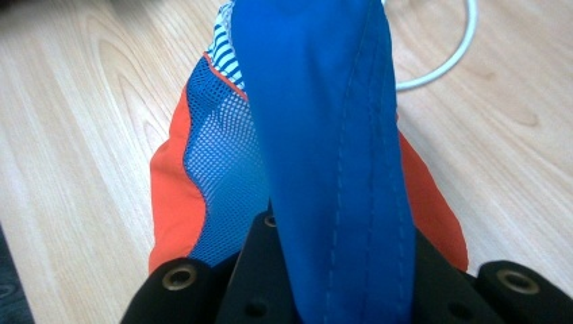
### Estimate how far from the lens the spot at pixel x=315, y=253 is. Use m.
0.064 meters

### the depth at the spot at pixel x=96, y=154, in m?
0.221 meters

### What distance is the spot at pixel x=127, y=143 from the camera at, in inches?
8.7 inches

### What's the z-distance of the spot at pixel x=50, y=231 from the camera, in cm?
21.0 centimeters

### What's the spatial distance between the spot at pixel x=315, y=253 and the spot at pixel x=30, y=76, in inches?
11.8 inches

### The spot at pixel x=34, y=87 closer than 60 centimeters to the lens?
Yep

